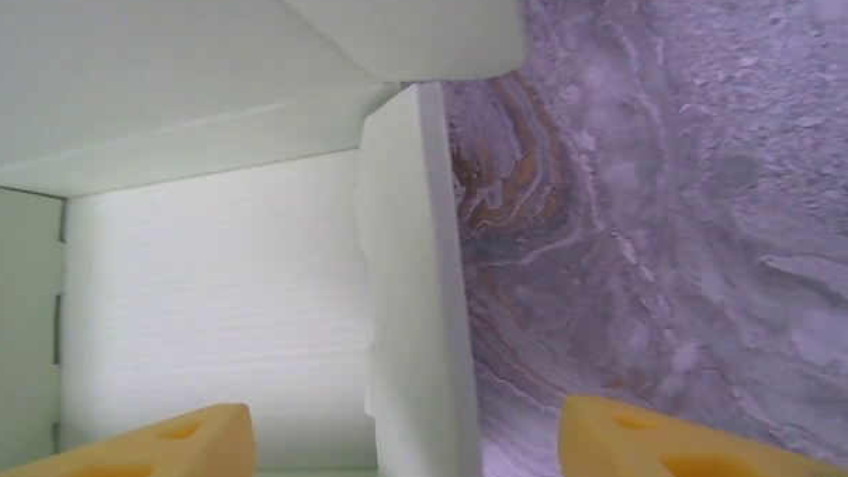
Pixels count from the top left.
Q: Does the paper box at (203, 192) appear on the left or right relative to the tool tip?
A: Left
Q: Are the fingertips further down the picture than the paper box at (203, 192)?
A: Yes
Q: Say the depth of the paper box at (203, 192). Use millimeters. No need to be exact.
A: ~195 mm
